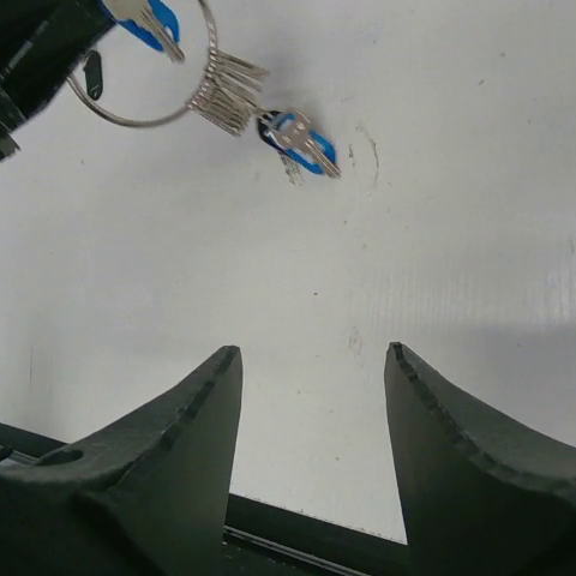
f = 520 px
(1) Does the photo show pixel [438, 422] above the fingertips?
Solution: no
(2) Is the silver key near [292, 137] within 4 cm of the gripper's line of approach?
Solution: no
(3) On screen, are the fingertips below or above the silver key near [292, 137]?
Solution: below
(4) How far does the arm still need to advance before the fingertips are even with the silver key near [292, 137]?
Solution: approx. 7.7 in
